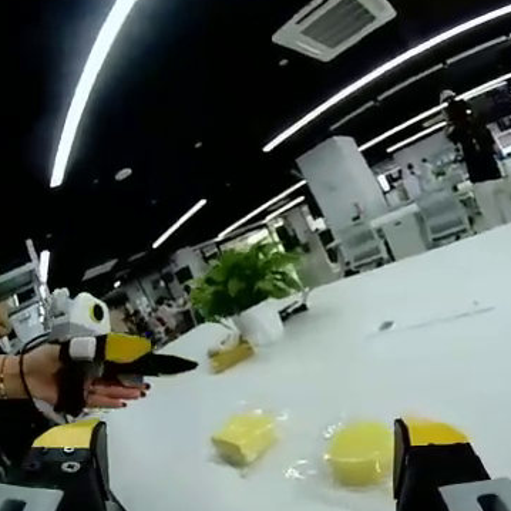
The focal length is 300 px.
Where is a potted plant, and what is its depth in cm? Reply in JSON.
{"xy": [239, 283], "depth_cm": 86.9}
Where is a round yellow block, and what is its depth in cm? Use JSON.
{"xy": [359, 453], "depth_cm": 26.4}
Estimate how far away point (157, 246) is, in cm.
551.9
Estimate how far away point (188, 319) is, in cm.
559.6
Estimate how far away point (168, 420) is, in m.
0.697
